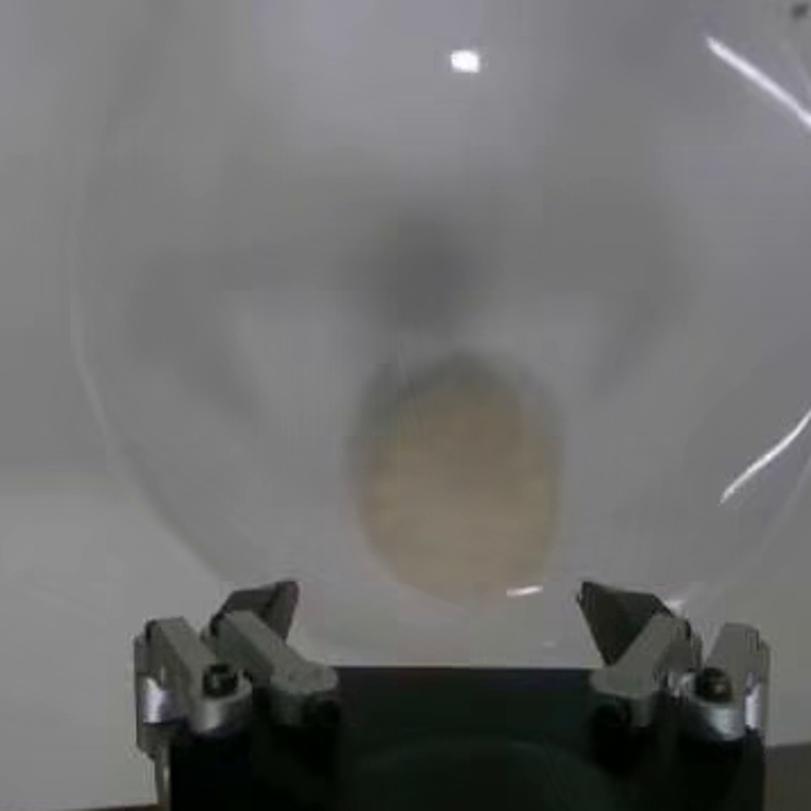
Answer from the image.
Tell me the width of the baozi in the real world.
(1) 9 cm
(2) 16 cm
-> 1
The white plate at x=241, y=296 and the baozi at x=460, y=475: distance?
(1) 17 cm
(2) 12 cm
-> 2
